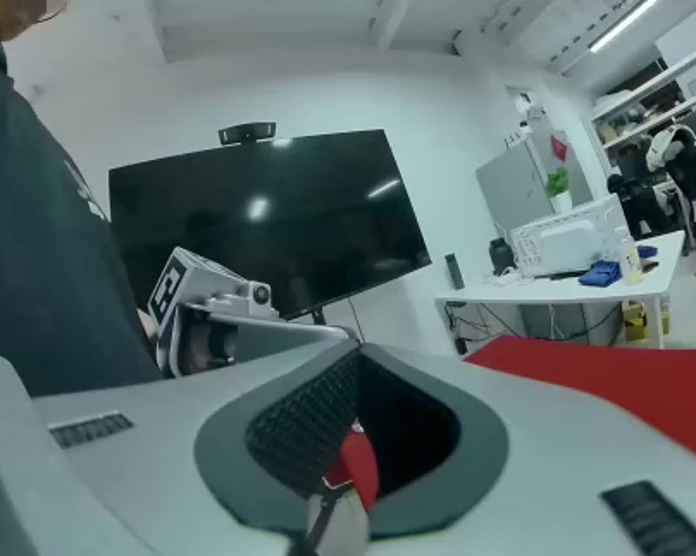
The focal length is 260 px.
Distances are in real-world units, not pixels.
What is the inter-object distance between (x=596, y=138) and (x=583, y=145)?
38.9cm

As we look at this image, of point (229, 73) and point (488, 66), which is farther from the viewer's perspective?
point (488, 66)

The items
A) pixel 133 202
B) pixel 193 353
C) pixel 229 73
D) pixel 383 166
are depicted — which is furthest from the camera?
pixel 229 73

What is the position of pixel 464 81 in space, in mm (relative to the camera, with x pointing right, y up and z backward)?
(1059, 1716, -1755)

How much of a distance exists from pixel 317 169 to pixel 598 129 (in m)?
3.854

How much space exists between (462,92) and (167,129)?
2.303m

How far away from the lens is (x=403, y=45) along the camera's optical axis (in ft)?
5.359

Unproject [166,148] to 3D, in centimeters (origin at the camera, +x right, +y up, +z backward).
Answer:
(-108.2, 69.1, -121.9)

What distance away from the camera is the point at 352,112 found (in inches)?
59.03

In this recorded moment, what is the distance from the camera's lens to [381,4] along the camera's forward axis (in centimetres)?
126.1

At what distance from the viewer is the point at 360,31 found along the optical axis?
60.05 inches

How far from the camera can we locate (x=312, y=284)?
3.292 ft

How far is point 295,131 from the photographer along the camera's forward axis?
1.407 meters

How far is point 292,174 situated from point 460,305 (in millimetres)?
1106

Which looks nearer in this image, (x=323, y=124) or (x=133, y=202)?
(x=133, y=202)

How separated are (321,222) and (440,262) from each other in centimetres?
93.2

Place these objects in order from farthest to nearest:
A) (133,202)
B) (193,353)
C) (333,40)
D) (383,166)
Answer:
1. (333,40)
2. (383,166)
3. (133,202)
4. (193,353)

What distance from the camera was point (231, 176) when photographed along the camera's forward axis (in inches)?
35.67

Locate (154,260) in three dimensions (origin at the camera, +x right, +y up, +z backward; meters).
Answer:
(-0.683, 0.029, -0.814)

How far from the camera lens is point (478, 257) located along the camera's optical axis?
1697 mm

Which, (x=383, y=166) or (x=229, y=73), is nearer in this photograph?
(x=383, y=166)

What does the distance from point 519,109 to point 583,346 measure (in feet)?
6.952

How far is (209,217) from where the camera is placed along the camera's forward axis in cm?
87.9
